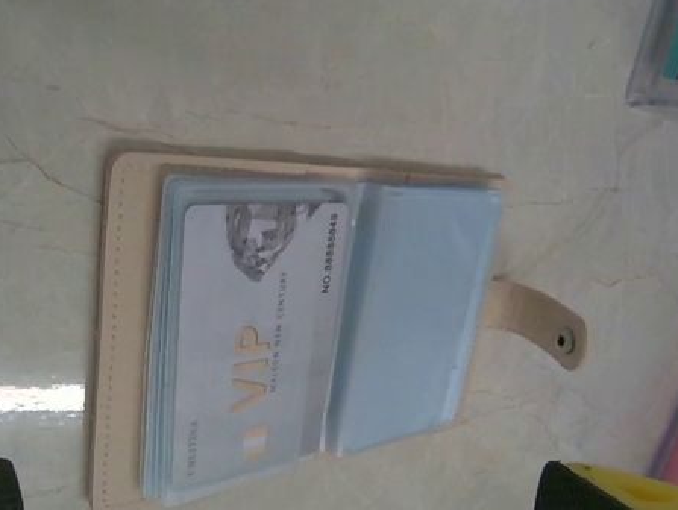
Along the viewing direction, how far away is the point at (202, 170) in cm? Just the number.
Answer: 15.8
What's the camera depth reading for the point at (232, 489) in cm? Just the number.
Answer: 19.8
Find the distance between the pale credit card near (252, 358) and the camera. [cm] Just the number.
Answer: 17.6
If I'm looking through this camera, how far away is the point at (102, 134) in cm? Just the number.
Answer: 14.0
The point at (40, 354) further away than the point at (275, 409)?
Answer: no
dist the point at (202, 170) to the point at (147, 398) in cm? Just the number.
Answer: 6.5
